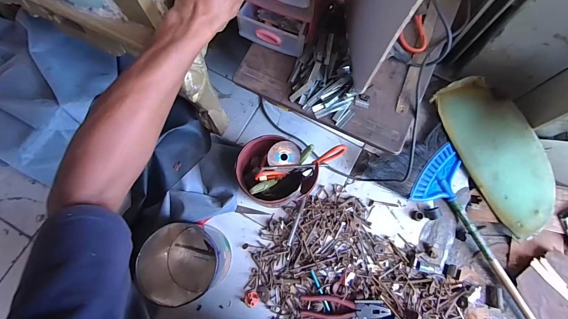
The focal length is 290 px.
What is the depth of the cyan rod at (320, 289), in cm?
64.4
